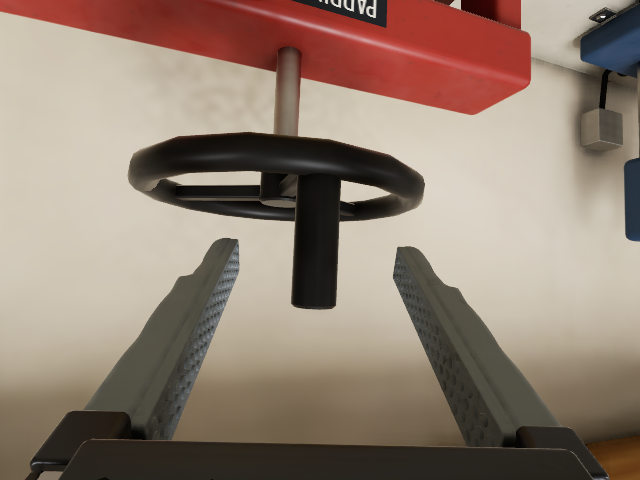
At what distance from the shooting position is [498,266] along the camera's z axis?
0.639 m

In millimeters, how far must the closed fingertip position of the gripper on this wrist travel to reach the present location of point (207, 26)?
180

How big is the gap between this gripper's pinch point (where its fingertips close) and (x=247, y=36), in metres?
0.174

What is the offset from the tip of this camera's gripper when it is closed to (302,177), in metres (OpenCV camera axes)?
(-0.007, -0.038, 0.001)

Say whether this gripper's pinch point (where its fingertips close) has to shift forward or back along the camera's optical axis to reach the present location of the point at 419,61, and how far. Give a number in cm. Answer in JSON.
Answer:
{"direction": "forward", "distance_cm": 9.7}

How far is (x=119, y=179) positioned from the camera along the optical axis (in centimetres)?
44.9

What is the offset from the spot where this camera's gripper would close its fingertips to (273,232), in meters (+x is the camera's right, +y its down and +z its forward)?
(-0.065, -0.020, 0.341)

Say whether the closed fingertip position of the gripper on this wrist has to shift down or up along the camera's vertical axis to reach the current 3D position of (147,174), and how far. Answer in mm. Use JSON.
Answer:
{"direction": "up", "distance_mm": 43}

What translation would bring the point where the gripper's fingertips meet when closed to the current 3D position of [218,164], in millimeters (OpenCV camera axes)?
(-45, -43, -5)

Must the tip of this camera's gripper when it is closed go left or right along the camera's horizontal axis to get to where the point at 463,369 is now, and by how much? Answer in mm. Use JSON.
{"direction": "right", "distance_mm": 39}

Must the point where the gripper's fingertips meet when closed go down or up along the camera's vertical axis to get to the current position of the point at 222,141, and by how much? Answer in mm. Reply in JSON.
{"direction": "up", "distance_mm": 53}

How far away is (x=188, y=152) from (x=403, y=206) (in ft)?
0.470

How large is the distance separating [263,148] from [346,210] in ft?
0.501

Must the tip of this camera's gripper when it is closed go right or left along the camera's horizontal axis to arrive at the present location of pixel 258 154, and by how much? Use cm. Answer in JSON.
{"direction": "left", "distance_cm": 2.6}

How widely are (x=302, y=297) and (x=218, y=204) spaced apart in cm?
17.4

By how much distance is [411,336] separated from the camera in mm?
573

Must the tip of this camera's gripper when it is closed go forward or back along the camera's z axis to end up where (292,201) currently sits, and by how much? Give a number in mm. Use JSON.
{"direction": "forward", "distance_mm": 74}

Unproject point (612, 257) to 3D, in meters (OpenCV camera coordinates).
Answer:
(0.606, 0.036, 0.738)

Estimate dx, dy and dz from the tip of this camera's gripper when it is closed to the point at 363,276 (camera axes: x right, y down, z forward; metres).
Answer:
(0.068, 0.048, 0.383)

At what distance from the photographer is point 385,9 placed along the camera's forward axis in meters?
0.250
